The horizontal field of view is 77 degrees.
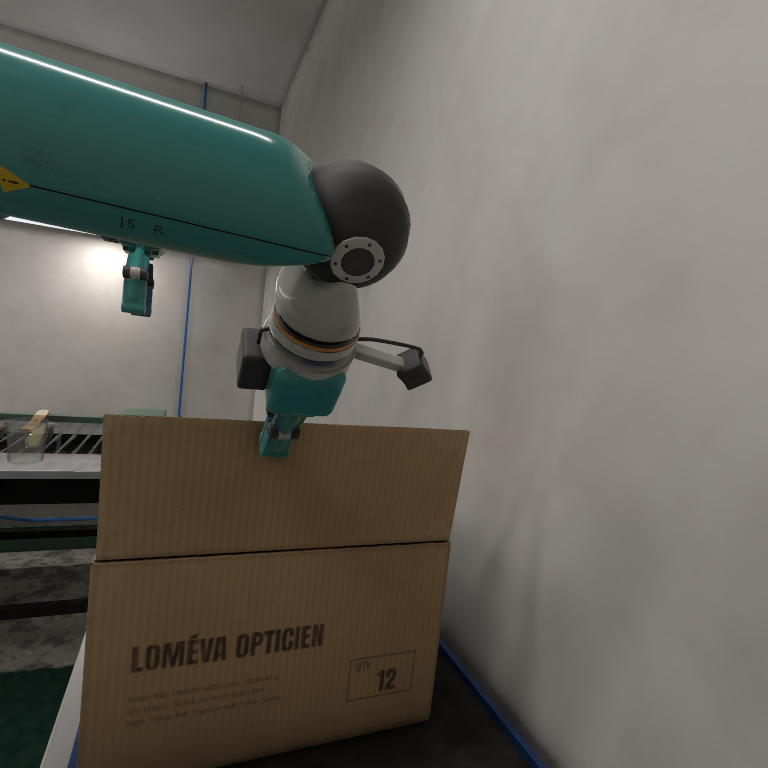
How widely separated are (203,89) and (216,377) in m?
1.651

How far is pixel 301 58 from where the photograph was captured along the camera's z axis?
2370 mm

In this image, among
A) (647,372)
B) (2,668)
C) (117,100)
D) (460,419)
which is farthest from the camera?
(2,668)

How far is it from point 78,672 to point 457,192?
3.080ft

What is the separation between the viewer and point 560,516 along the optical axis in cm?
56.8

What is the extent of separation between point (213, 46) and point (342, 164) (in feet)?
8.943

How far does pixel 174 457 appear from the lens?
17.26 inches

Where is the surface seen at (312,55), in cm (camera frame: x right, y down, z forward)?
(-32.2, -147.7, 214.8)

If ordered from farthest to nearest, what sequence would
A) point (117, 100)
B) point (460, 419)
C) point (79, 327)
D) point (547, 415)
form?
point (79, 327)
point (460, 419)
point (547, 415)
point (117, 100)

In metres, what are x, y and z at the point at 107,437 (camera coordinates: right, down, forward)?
(-0.240, 0.046, 0.414)

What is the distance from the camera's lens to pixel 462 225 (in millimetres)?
828

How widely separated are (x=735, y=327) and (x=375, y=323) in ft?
2.757

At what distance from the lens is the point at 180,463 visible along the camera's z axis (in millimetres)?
441

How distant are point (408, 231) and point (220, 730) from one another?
0.527m

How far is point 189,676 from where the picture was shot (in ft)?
1.556

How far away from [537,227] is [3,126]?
59.1cm

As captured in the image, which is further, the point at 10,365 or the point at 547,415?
the point at 10,365

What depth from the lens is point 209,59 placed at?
246.7 cm

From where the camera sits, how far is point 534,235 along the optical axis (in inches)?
25.60

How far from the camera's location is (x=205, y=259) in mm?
2821

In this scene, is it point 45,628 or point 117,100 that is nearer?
point 117,100

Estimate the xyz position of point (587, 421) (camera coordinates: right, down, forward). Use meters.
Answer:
(0.231, 0.043, 0.541)

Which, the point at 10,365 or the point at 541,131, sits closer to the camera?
the point at 541,131
